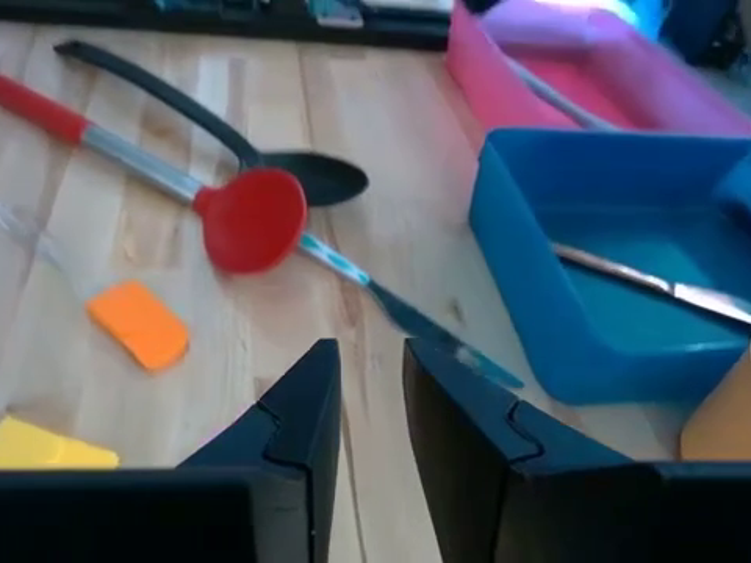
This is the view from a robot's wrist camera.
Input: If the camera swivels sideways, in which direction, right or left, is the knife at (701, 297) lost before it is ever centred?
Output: Left.
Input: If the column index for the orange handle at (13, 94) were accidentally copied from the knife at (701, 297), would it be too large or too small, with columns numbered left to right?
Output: Too large.
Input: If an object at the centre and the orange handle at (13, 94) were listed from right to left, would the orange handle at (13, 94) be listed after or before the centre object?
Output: After.
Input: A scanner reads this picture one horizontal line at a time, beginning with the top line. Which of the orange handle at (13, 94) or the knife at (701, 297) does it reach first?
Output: The orange handle.
